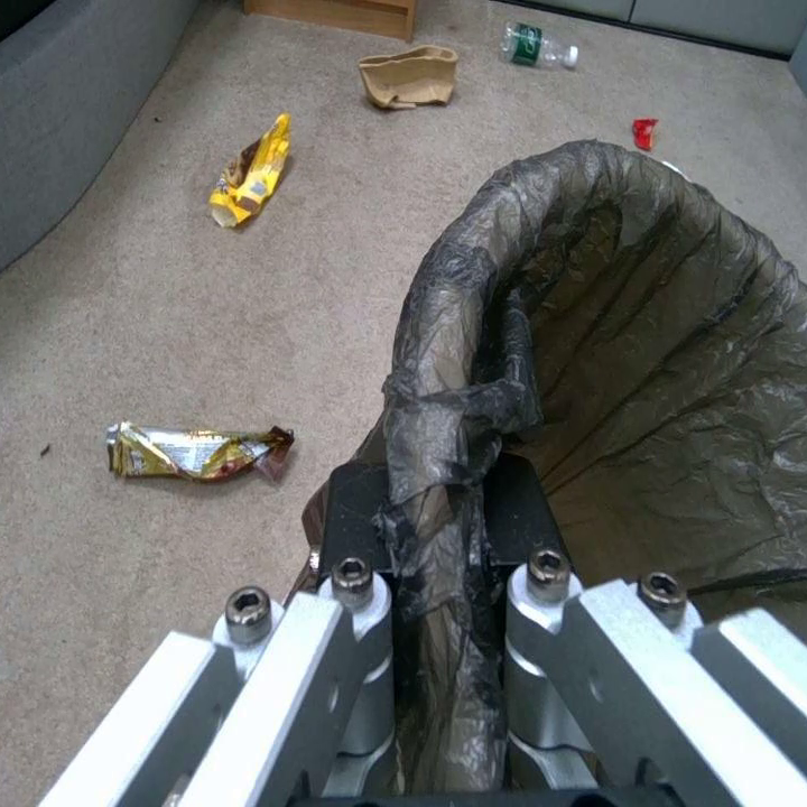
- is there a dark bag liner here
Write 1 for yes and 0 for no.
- 1
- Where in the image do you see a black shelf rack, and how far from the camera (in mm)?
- I can't see the black shelf rack here.
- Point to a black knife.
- I don't see any black knife in this image.
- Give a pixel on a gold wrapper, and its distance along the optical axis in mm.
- (196,451), 563 millimeters
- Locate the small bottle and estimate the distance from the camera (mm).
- (538,47), 1177 millimeters
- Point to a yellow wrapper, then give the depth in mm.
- (252,175), 834 millimeters
